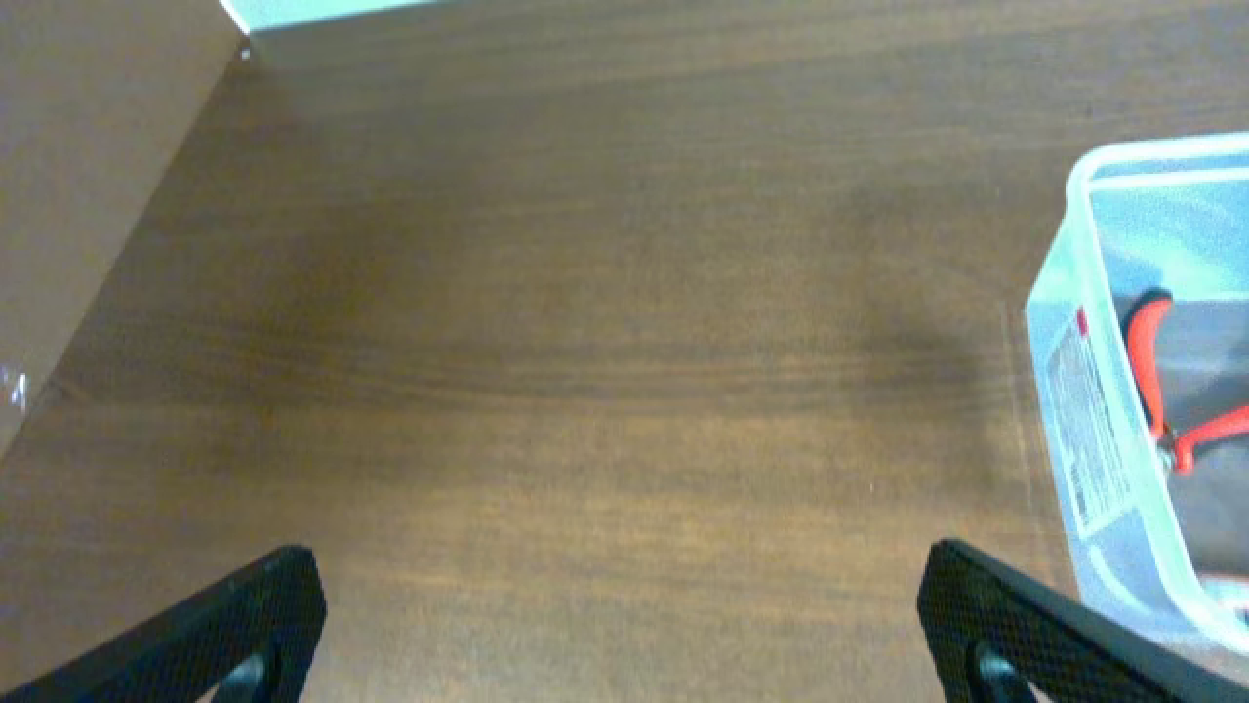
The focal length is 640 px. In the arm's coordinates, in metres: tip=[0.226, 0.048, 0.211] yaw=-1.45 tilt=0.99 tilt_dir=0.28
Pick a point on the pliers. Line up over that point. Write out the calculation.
Pliers: pixel (1199, 436)
Spot straight below the gripper: (734, 667)
Gap right in the image ~ 0.209 m
Gap up in the image ~ 0.089 m
Image right, in the arm's axes = (cos(yaw), sin(yaw)) = (cos(-1.45), sin(-1.45)) = (0.121, -0.993)
Image up, in the arm's axes = (-sin(yaw), cos(yaw)) = (0.993, 0.121)
Move = gap right * image right + gap up * image up = 0.209 * (0.121, -0.993) + 0.089 * (0.993, 0.121) = (0.114, -0.197) m
Target = tip + move = (0.226, 0.048) + (0.114, -0.197) = (0.340, -0.149) m
Distance to move = sqrt(0.114**2 + (-0.197)**2) = 0.228 m
Lined up already (within 0.02 m)? 0.228 >= 0.02, so no
